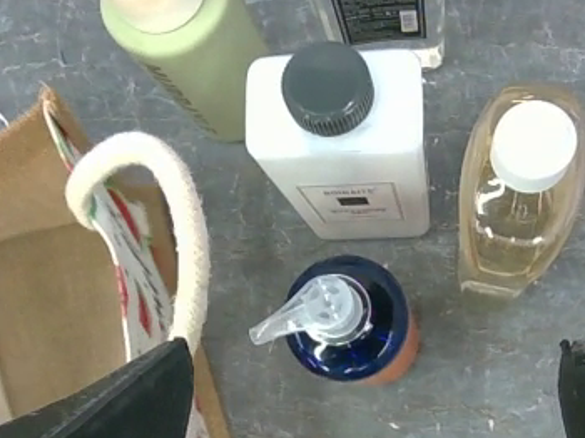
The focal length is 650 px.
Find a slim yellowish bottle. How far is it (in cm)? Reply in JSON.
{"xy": [520, 188], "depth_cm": 25.0}
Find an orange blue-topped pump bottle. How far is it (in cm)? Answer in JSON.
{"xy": [348, 325], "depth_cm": 25.6}
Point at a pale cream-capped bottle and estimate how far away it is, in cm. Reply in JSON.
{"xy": [164, 12], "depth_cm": 31.1}
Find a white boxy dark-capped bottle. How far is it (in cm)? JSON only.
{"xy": [336, 137], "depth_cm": 26.6}
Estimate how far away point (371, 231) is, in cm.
39.6
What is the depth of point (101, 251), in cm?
42.2
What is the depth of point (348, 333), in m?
0.26
